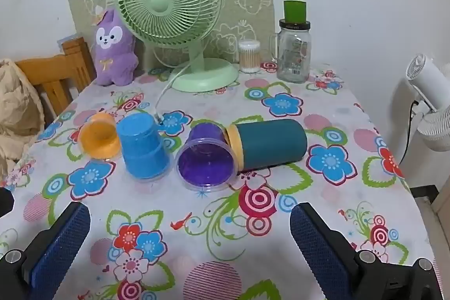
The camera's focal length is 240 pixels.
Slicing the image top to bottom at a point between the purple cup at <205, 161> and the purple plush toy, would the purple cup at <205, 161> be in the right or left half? right
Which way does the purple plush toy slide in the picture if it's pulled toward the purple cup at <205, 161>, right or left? right
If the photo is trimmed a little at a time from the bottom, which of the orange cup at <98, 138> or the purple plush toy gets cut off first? the orange cup
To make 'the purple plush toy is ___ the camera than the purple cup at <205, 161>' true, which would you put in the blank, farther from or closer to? farther from
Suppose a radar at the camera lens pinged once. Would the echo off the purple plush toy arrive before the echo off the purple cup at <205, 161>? no
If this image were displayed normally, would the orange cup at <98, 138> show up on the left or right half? left
